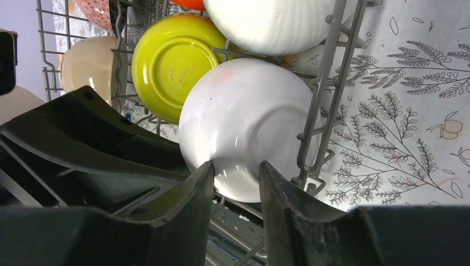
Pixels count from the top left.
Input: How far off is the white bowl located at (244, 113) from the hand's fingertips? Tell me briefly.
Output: The fingertips are 3.3 cm from the white bowl located at (244, 113).
